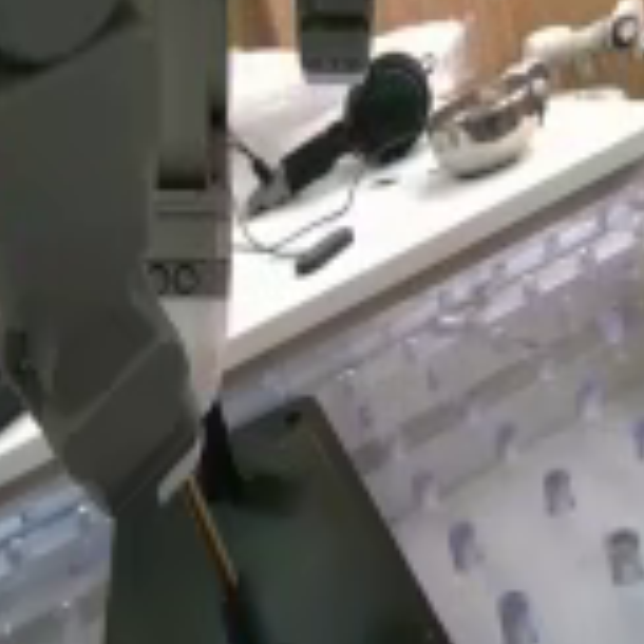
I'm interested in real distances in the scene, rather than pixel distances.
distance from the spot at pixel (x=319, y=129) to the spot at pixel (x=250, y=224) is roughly 7 inches
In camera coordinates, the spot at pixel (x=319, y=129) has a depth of 40 inches.
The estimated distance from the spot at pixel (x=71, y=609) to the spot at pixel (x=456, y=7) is 98 inches.
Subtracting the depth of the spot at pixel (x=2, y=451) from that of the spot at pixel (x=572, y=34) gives 75 inches.
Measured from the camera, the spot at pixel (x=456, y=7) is 98 inches away.
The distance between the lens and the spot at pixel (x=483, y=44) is 100 inches.
